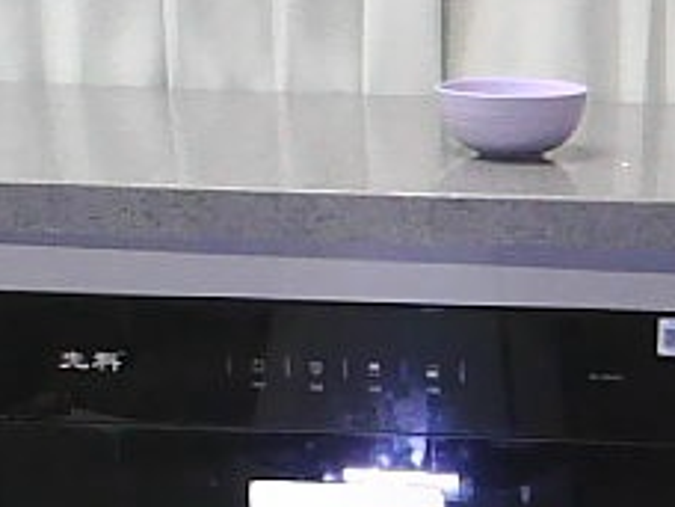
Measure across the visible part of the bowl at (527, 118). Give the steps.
Real span ≈ 11.5 cm
Edges: (442, 118), (578, 118)
Span in the image = 578 − 442 = 136 px
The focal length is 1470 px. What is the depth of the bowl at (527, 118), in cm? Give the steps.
Depth = focal length × real span / span in the image = 1470 × 11.5 / 136 = 124.3 cm
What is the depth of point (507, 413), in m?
1.181
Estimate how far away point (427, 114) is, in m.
1.520
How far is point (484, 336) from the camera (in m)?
1.159
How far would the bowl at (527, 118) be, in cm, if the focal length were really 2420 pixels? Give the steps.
Depth = focal length × real span / span in the image = 2420 × 11.5 / 136 = 204.6 cm
